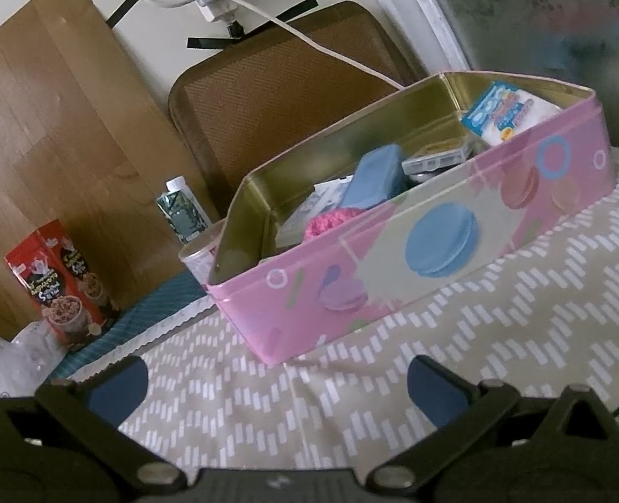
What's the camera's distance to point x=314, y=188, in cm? Depth: 46.6 cm.
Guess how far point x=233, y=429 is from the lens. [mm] Roughly 213 mm from the viewpoint.
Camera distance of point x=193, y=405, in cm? 25.1 cm from the camera.
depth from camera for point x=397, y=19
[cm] Around 54.9 cm.
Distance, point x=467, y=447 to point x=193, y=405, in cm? About 22.8 cm.
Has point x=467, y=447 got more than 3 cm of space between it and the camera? yes
